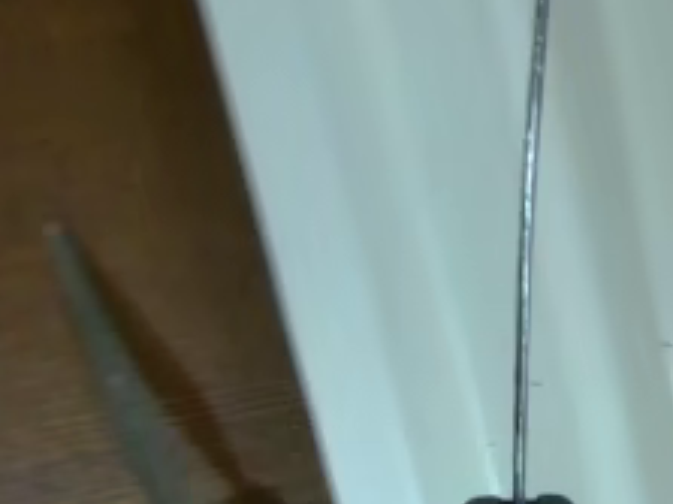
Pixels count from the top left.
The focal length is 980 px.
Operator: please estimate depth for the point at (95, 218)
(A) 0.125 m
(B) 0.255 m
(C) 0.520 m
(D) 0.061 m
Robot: (B) 0.255 m
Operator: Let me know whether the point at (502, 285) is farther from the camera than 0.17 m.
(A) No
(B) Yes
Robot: (B) Yes
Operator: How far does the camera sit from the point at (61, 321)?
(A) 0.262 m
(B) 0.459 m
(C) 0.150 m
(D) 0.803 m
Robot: (A) 0.262 m
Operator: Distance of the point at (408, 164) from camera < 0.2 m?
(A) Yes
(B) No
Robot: (B) No
